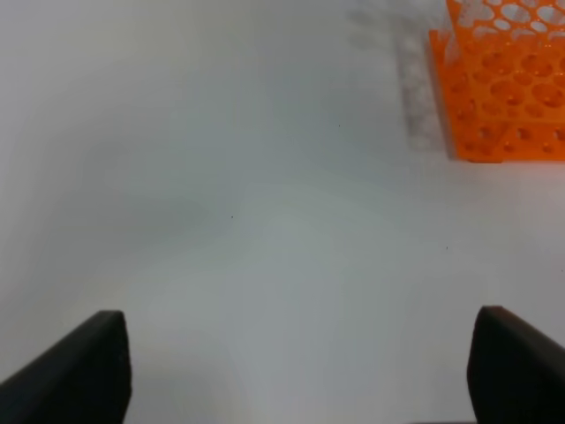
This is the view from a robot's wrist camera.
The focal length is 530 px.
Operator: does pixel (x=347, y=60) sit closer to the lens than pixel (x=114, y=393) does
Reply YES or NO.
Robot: NO.
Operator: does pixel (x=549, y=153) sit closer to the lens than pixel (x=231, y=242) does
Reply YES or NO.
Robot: NO.
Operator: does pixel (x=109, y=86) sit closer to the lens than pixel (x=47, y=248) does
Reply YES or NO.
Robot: NO.
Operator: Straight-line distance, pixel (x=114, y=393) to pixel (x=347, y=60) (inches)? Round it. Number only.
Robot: 18
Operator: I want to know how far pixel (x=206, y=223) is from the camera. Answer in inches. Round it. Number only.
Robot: 16
